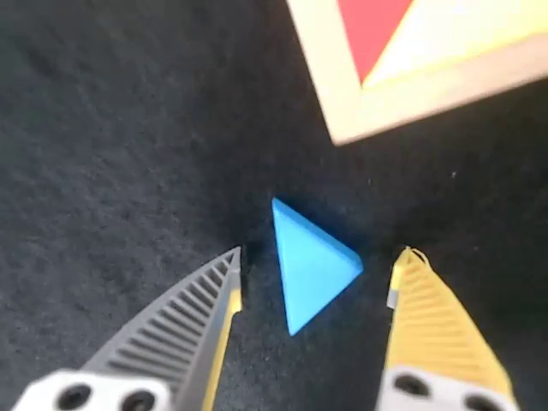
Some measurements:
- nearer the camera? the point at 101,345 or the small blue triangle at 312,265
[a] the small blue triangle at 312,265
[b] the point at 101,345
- a
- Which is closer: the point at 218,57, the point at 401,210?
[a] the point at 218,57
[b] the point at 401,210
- a
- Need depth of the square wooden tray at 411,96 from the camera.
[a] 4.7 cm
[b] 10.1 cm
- b
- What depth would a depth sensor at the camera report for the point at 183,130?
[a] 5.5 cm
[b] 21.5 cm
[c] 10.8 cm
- c
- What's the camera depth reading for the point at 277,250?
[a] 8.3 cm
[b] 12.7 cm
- b
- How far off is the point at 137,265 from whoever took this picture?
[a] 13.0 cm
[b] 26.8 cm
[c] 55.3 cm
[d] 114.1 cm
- a
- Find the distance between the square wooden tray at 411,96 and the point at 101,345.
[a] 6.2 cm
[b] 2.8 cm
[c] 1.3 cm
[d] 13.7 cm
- d
